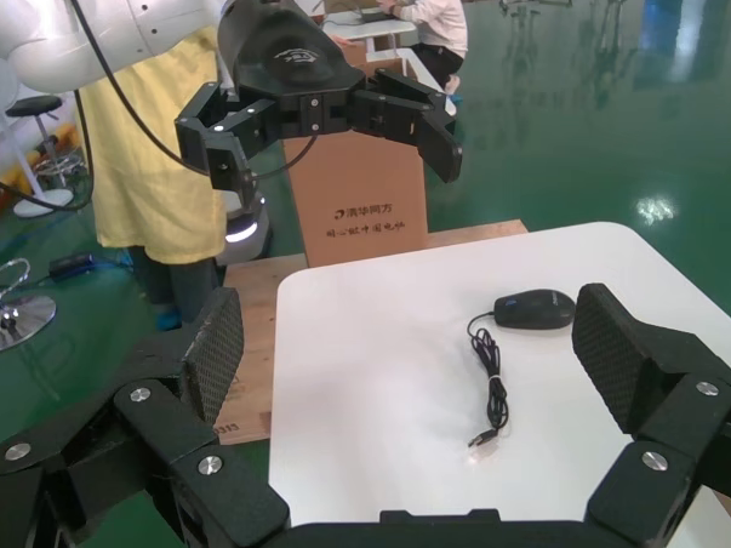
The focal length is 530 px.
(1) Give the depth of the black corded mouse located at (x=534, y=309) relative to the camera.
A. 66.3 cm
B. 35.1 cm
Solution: A
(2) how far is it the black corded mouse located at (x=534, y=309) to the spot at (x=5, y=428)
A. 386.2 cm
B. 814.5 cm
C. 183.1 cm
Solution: C
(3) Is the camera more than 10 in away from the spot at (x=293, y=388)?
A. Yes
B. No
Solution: A
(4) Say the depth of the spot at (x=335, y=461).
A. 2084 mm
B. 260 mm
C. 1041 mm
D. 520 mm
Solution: D
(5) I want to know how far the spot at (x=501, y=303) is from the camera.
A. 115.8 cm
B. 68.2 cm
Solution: B
